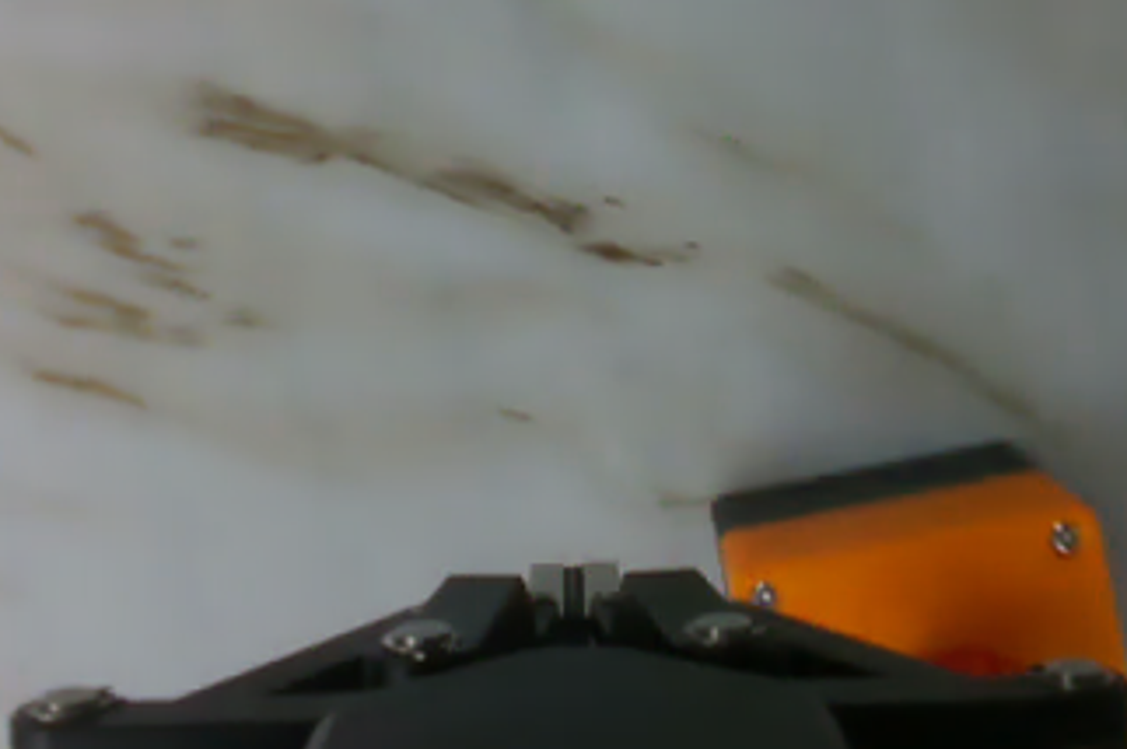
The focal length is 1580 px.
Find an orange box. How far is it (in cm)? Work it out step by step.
Pixel: (925, 586)
Edge pixels: (718, 554), (1106, 562)
Size in pixels = sqrt((1106 - 718)^2 + (562 - 554)^2) = 388 px
Real size ≈ 8.1 cm
Distance = focal length * real size / size in pixels = 1580 * 8.1 / 388 = 33.0 cm
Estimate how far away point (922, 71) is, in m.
0.384
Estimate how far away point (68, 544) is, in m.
0.386
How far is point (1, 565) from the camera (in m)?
0.386
